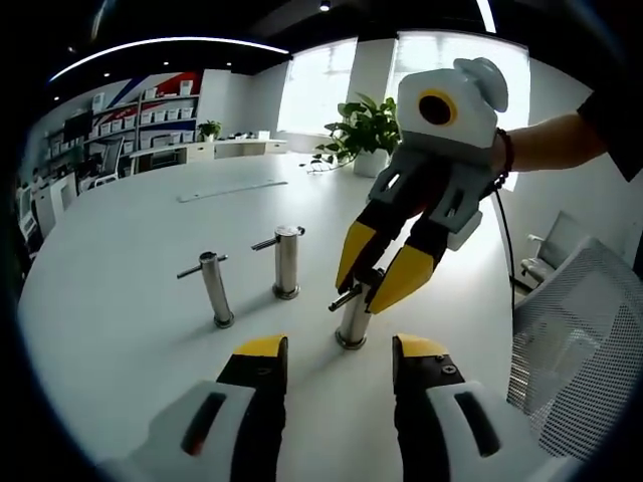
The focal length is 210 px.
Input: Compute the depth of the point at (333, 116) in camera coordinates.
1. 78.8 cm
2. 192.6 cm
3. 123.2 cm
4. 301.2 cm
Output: 4
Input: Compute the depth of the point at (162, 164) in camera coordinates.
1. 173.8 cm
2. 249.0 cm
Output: 2
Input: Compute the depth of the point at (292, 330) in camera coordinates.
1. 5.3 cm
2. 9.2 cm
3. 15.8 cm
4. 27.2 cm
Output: 3
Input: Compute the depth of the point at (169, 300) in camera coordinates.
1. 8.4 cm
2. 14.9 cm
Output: 2
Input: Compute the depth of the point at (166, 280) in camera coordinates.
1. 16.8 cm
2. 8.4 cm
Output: 1
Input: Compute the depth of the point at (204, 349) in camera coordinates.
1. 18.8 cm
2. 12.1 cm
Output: 2
